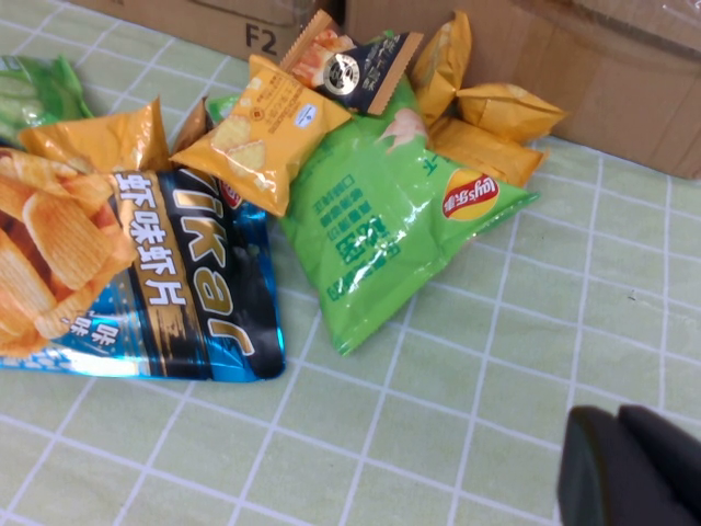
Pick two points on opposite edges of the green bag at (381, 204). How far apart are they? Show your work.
Physical size ≈ 10.0 cm
Edges: (326, 138), (438, 273)
Size in the image = √((438 - 326)² + (273 - 138)²) = 175 px
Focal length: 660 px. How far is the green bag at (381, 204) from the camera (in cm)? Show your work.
Distance from the camera = focal length × physical size / size in the image = 660 × 10.0 / 175 = 37.7 cm
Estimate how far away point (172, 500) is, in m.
0.31
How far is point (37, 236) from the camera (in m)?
0.33
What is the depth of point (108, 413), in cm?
33.7
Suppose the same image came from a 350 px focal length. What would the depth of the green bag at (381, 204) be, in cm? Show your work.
Distance from the camera = focal length × physical size / size in the image = 350 × 10.0 / 175 = 20.0 cm
